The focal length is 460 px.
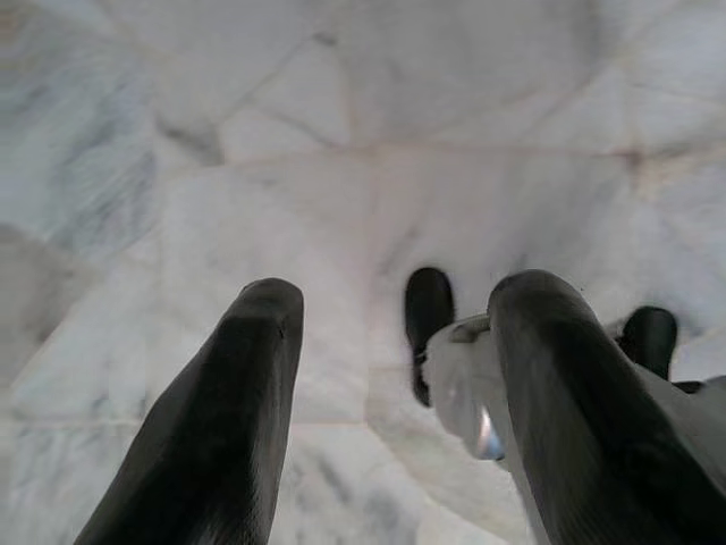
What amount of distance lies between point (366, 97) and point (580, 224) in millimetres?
340

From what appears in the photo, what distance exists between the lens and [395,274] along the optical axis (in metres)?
0.641

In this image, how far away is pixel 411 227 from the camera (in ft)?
2.083

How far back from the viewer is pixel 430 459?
655mm

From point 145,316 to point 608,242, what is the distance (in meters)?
0.665

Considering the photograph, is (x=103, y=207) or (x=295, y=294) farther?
(x=103, y=207)

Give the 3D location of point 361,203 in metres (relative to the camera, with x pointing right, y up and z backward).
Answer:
(-0.009, 0.094, -0.637)

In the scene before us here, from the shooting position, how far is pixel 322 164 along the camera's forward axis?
63.8 centimetres

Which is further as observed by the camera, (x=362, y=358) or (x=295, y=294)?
(x=362, y=358)

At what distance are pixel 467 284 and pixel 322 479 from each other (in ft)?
1.150

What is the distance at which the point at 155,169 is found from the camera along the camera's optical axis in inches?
25.91

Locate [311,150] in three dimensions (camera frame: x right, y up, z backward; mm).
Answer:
(-78, 169, -638)

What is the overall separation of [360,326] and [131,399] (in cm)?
35.9

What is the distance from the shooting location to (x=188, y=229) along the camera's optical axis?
657mm

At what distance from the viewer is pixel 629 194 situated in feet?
2.039

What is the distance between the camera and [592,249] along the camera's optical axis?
626 mm

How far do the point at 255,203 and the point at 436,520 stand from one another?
52.2cm

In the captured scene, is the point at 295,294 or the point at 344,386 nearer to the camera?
the point at 295,294

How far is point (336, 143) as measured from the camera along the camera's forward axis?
2.083 ft

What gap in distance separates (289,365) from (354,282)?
22.06 inches

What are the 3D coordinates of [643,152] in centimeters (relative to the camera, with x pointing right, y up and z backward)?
(37.4, 16.2, -61.8)
